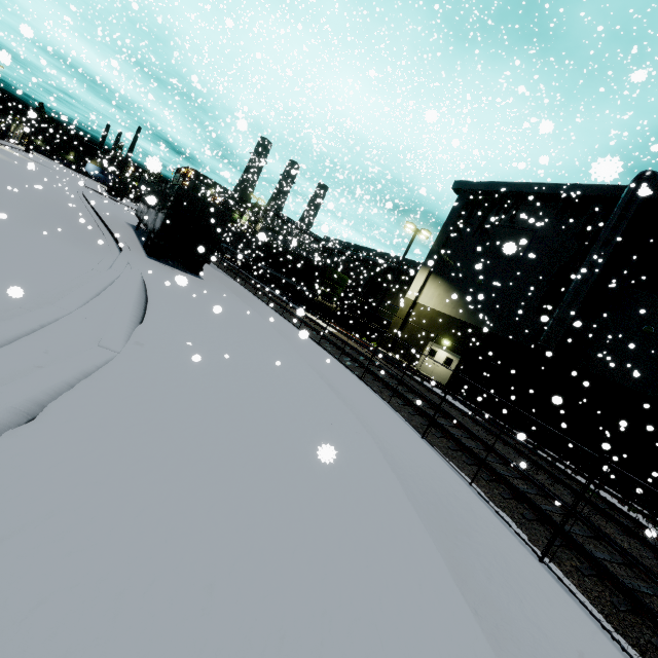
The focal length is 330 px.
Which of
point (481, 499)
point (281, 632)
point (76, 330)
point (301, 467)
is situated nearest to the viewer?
point (281, 632)

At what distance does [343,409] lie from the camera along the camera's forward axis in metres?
7.93

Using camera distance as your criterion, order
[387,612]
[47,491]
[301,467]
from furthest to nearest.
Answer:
[301,467]
[387,612]
[47,491]

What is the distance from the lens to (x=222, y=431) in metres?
4.56

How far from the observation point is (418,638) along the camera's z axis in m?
2.91

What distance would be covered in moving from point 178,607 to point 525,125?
550 inches

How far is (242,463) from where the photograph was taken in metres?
4.09

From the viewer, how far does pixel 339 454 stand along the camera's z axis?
18.2 ft

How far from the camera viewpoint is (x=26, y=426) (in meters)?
3.10

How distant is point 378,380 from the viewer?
13.3 m

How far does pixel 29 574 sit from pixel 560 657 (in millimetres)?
5343

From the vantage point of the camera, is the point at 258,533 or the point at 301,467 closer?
the point at 258,533

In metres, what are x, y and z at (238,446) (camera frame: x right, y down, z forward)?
(-1.21, 1.57, 4.39)

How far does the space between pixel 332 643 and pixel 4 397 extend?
3.71 m

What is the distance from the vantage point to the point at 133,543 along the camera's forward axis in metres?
2.53

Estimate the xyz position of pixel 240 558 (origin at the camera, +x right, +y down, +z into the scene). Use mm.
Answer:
(-763, 1971, 2822)

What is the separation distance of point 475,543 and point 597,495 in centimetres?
1005

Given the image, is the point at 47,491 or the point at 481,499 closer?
the point at 47,491

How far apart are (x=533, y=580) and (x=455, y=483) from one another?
91.7 inches

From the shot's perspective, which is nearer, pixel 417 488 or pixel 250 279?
pixel 417 488

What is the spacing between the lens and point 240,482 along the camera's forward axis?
12.2 ft

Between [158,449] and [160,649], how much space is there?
193 centimetres

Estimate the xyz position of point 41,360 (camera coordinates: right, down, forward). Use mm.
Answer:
(-3644, 398, 4172)
